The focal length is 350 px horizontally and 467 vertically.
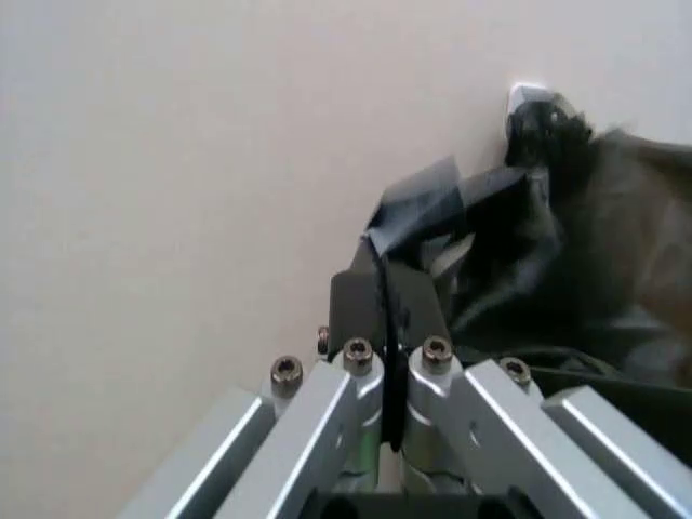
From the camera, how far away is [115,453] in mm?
335

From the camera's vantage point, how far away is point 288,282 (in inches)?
13.69

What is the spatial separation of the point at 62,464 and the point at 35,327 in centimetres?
10.2

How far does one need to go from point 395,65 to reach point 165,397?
0.329m

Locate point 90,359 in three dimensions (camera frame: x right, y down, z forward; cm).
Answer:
(-23.3, 6.3, 31.8)

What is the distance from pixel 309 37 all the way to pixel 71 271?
26.2 centimetres

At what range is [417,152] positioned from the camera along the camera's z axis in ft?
1.173

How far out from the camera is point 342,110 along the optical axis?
334mm

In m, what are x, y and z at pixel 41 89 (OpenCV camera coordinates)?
(-0.244, -0.108, 0.278)

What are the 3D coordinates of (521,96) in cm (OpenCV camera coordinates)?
(19.0, -13.6, 37.0)

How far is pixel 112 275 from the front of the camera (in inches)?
12.24

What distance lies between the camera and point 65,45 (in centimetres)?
27.7

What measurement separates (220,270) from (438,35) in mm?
275

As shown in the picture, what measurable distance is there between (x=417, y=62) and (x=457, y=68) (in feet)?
0.145

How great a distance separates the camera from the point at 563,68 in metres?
0.380

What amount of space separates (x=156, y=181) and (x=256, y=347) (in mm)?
148

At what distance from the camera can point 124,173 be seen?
301 mm

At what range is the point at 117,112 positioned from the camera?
29.2 cm
